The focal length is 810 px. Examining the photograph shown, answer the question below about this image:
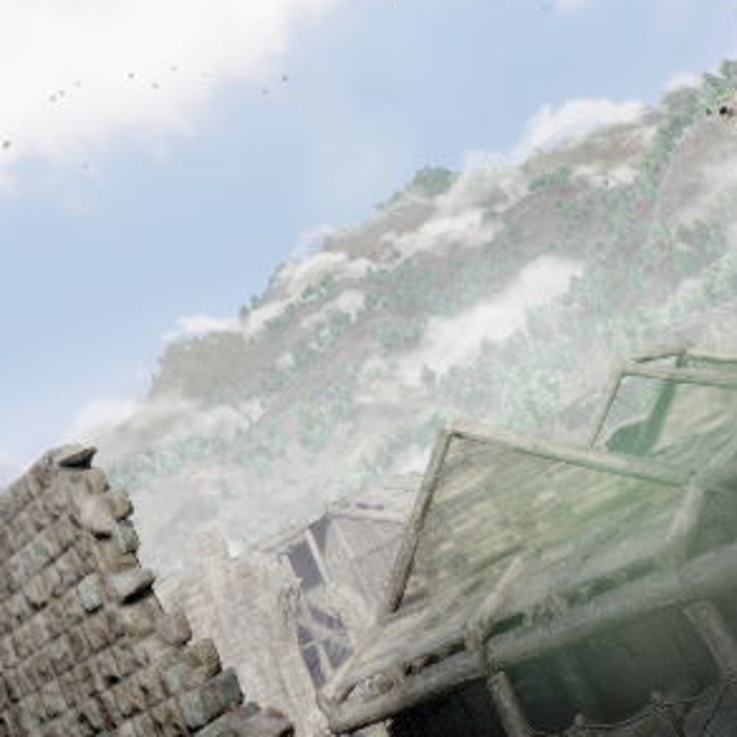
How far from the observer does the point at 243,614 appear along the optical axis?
1402 inches

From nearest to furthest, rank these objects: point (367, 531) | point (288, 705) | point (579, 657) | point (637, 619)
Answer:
point (637, 619), point (579, 657), point (288, 705), point (367, 531)

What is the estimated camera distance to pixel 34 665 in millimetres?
11769

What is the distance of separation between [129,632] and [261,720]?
6.71ft

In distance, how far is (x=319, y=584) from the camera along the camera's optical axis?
48.6 meters

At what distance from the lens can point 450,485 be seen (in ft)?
60.4

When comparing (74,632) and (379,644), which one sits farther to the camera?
(379,644)

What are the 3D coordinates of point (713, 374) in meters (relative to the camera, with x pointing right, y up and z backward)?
(10.10, -0.10, -23.18)

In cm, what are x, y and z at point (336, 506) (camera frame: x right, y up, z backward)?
(-151, -732, -4751)

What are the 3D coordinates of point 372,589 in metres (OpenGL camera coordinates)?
(0.47, -11.48, -46.31)

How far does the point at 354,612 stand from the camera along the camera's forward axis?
3270 cm

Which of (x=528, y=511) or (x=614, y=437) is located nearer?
(x=528, y=511)

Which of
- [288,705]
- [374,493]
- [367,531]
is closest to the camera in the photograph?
[288,705]

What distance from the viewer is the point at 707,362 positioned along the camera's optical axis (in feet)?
91.5

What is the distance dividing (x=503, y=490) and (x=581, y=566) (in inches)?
112

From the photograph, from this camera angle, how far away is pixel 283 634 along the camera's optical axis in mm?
34461

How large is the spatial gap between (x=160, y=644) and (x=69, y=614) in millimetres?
1581

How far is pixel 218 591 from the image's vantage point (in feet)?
117

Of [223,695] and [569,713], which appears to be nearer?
[223,695]

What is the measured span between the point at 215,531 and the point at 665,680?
24.4 m

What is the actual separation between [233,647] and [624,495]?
936 inches

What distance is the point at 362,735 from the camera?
43803mm

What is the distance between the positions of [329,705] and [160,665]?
29.7ft
